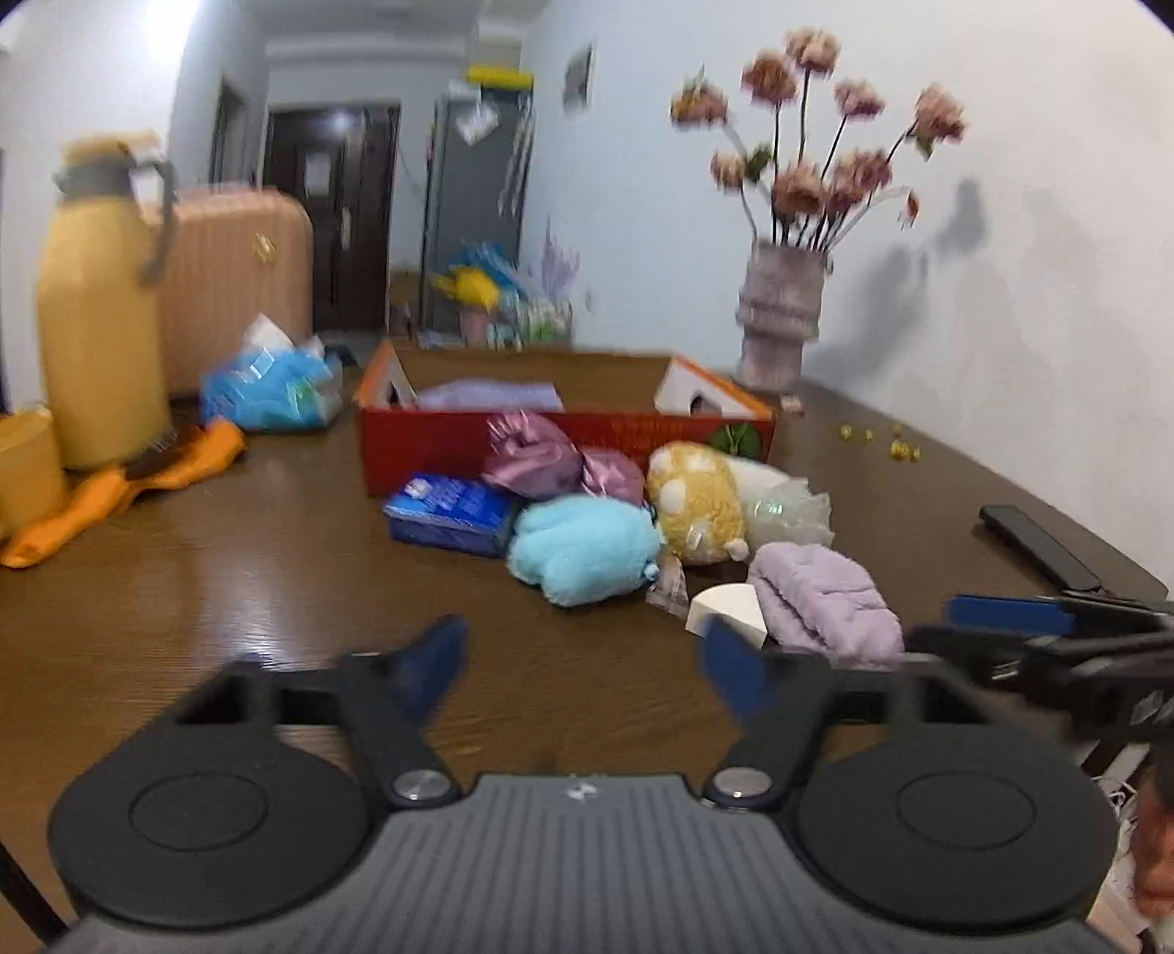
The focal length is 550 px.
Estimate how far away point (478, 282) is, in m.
2.608
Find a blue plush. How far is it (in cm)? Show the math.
Pixel: (580, 550)
Edges: (506, 562), (660, 535)
Span in pixels = sqrt((660 - 506)**2 + (562 - 535)**2) = 156 px
True span ~ 8.9 cm
Distance from the camera = focal length * true span / span in pixels = 550 * 8.9 / 156 = 31.4 cm
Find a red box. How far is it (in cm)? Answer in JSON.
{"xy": [440, 439], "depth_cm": 36.9}
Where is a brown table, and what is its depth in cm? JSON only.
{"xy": [257, 572], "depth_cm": 28.2}
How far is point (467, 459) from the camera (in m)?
0.379
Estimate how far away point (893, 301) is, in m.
0.783
